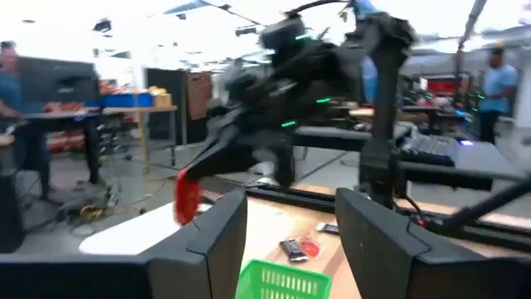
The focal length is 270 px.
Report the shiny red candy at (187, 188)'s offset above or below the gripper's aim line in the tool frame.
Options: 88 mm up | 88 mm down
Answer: 88 mm down
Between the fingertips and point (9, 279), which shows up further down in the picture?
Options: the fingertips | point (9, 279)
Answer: point (9, 279)
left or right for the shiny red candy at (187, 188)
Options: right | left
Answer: left
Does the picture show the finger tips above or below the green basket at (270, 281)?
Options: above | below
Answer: above
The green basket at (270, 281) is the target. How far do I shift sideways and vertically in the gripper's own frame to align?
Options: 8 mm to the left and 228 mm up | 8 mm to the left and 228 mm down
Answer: 8 mm to the left and 228 mm down
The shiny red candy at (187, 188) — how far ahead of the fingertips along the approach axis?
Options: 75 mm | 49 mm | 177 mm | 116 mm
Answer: 177 mm
